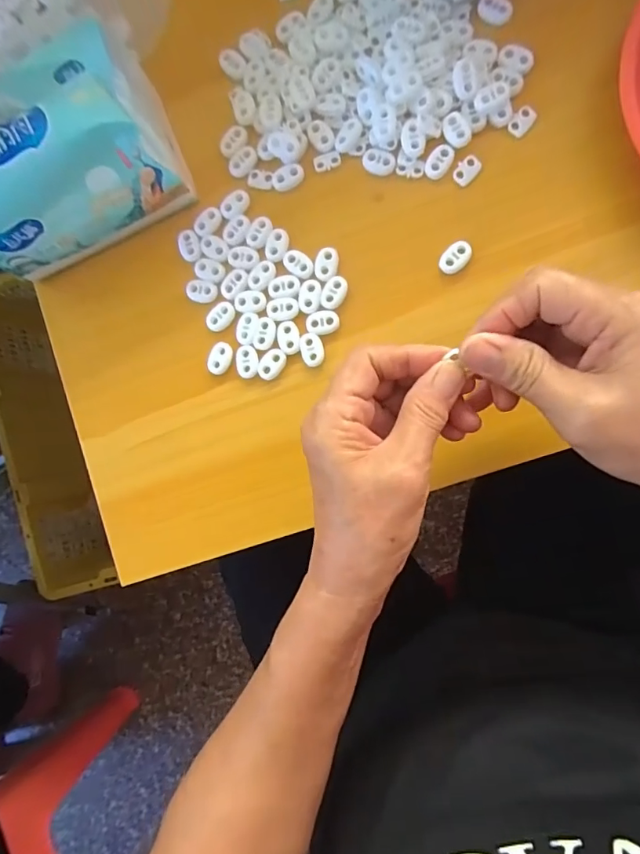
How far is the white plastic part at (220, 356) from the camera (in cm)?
33.4
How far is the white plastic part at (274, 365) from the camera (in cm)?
32.9
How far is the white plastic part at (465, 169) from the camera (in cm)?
31.1
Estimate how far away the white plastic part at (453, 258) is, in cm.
31.0
